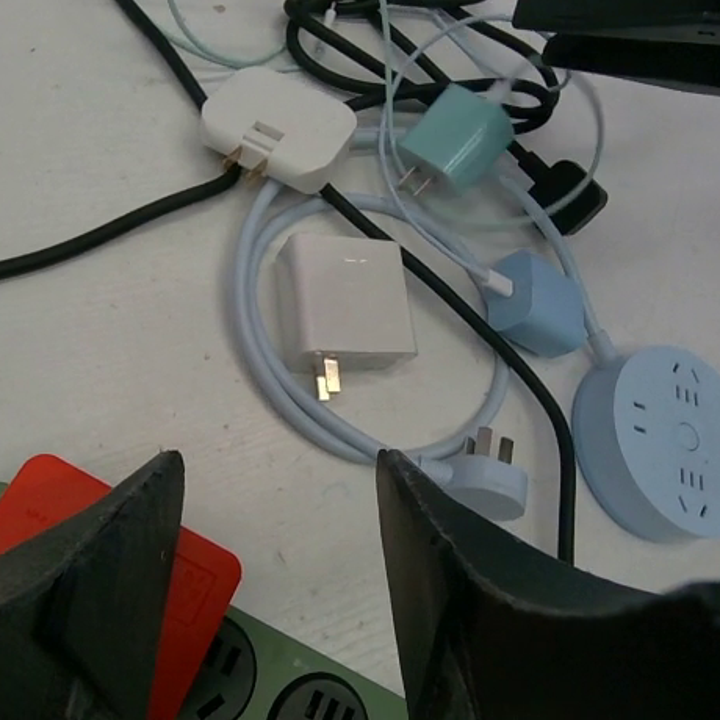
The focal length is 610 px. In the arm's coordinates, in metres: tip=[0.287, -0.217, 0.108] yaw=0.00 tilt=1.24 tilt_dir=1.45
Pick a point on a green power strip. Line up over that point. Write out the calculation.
Green power strip: at (262, 681)
Spot straight below the gripper: (203, 512)
Offset right in the picture ~ 0.018 m
Offset up in the picture ~ -0.057 m
Picture right, in the arm's axes = (cos(yaw), sin(yaw)) = (cos(0.00), sin(0.00)) = (1.000, 0.000)
Picture up, in the arm's axes = (-sin(yaw), cos(yaw)) = (0.000, 1.000)
Move = offset right * picture right + offset up * picture up = 0.018 * (1.000, 0.000) + (-0.057) * (0.000, 1.000) = (0.018, -0.057) m
Target = tip + move = (0.287, -0.217) + (0.018, -0.057) = (0.305, -0.274) m
Distance to move = sqrt(0.018**2 + (-0.057)**2) = 0.060 m
Lined up before moving (within 0.02 m)? 0.060 >= 0.02, so no
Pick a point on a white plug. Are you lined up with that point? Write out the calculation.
White plug: at (271, 126)
Spot straight below the gripper: (203, 512)
Offset right in the picture ~ 0.013 m
Offset up in the picture ~ 0.168 m
Picture right, in the arm's axes = (cos(yaw), sin(yaw)) = (cos(0.00), sin(0.00)) = (1.000, 0.000)
Picture up, in the arm's axes = (-sin(yaw), cos(yaw)) = (0.000, 1.000)
Move = offset right * picture right + offset up * picture up = 0.013 * (1.000, 0.000) + 0.168 * (0.000, 1.000) = (0.013, 0.168) m
Target = tip + move = (0.287, -0.217) + (0.013, 0.168) = (0.300, -0.049) m
Distance to move = sqrt(0.013**2 + 0.168**2) = 0.169 m
Lined up (within 0.02 m)? 0.169 >= 0.02, so no
